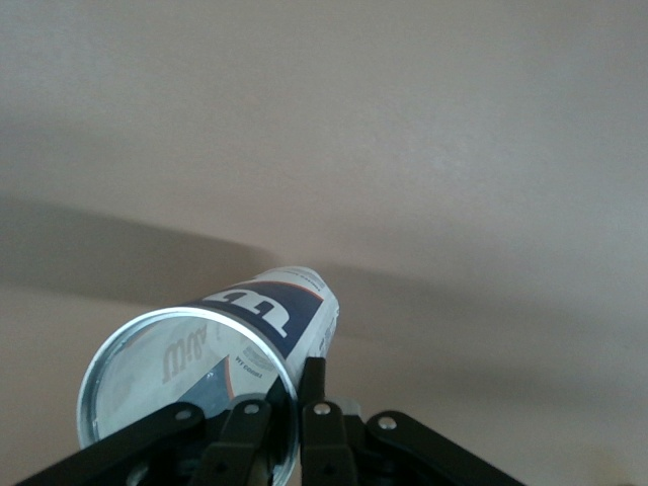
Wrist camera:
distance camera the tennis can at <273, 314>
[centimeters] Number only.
16.2
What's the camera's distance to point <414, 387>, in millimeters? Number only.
466
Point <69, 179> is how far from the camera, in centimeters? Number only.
33.3
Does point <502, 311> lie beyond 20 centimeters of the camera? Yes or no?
Yes
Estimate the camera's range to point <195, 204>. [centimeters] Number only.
36.1
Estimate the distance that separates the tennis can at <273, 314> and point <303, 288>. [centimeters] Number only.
6.2
